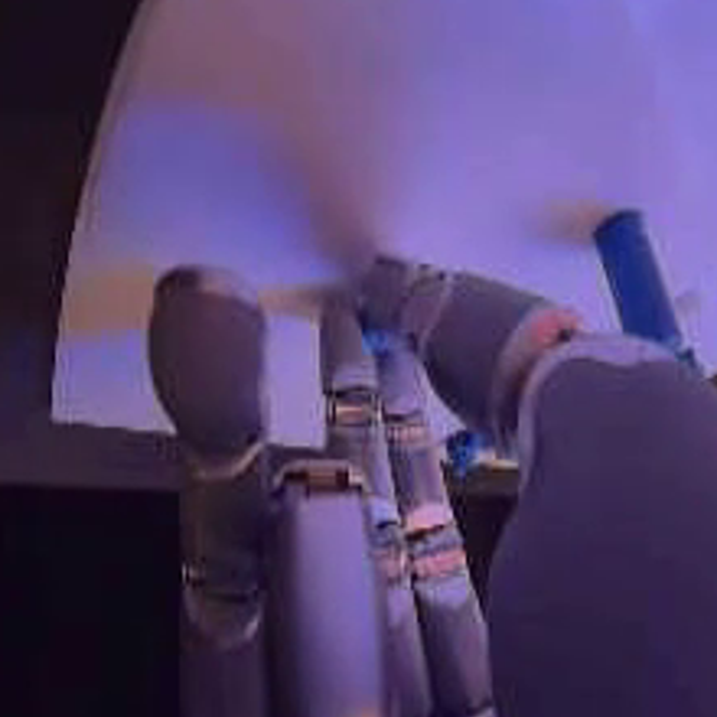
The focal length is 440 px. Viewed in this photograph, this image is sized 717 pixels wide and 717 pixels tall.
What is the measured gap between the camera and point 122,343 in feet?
0.50

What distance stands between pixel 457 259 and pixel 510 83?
5.4 cm

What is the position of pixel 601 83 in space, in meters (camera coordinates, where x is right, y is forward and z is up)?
(0.054, 0.090, 0.057)

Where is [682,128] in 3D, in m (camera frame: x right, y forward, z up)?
(0.087, 0.098, 0.058)

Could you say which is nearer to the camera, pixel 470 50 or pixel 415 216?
pixel 470 50

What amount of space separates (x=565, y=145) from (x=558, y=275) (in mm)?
55

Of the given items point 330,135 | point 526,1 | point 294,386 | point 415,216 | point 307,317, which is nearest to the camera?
point 526,1

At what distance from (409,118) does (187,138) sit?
0.162 feet

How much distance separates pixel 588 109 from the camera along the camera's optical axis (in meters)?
0.10

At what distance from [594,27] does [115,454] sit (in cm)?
25.5

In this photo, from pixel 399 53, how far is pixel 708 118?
0.293 feet

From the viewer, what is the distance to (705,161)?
10.7 centimetres

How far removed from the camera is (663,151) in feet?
0.34

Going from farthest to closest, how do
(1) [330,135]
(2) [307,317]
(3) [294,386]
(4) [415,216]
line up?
1. (3) [294,386]
2. (2) [307,317]
3. (4) [415,216]
4. (1) [330,135]

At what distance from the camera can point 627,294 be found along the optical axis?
4.22 inches

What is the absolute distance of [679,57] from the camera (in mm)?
81

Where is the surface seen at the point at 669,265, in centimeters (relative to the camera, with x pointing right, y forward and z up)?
(12.7, 15.3, 3.7)

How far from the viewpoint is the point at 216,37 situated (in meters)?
0.08

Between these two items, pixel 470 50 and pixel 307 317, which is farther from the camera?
pixel 307 317

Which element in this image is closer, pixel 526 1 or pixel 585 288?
pixel 526 1

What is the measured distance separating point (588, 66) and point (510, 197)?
39 mm

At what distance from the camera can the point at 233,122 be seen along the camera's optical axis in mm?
94

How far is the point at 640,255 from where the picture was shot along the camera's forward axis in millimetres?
108
